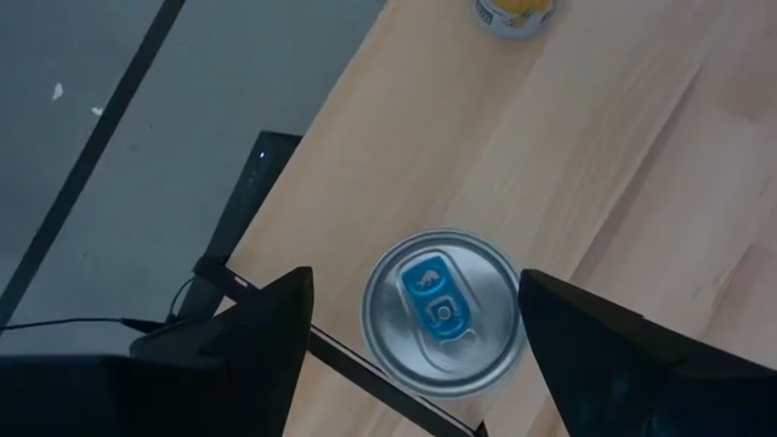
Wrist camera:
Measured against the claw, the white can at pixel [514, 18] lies right.
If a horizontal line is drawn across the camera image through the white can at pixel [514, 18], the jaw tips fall below it.
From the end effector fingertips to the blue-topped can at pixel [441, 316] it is 1.5 cm.
